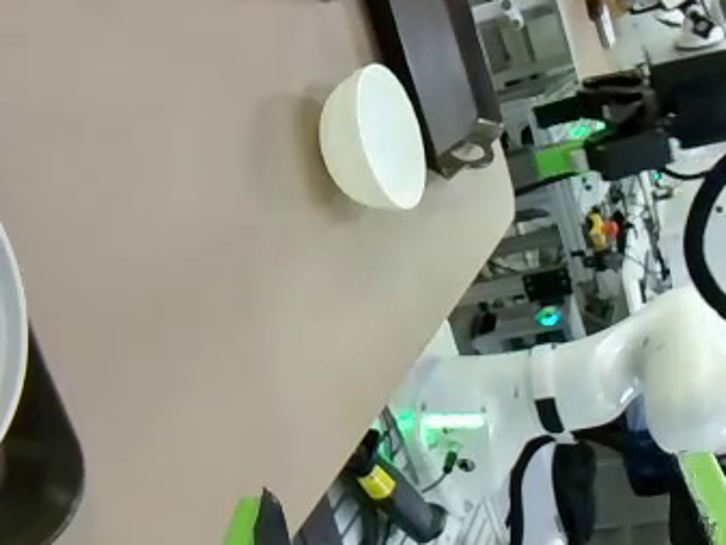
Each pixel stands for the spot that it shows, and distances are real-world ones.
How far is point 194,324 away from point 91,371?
0.092 meters

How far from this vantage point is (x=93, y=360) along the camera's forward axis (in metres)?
0.372

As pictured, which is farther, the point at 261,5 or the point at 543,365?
the point at 543,365

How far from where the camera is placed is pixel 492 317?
3.367 meters

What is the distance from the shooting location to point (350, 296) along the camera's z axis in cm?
62.2

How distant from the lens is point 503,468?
1020 millimetres

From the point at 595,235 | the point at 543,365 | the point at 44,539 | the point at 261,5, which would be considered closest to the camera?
the point at 44,539

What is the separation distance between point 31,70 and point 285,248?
23.6 centimetres

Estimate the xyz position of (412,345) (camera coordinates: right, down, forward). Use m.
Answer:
(0.044, 0.067, 0.706)

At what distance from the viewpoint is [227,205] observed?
497 mm

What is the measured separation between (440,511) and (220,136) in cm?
64.2

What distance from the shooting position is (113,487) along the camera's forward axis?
0.370 metres

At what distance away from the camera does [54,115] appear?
37.1 cm

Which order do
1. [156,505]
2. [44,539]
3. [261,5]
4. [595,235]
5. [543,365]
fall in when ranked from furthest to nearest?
[595,235] > [543,365] > [261,5] > [156,505] > [44,539]

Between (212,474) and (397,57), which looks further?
(397,57)

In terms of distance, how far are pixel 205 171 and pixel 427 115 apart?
37.9 cm

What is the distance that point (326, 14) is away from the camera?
0.657m

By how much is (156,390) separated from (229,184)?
0.154 meters

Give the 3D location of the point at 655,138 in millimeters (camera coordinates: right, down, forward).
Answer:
(210, -94, 527)

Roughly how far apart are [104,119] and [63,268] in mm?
90

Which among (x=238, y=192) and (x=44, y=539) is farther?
(x=238, y=192)

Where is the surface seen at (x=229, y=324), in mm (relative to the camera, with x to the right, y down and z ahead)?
(-83, 33, 481)

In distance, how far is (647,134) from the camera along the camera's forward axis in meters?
0.528
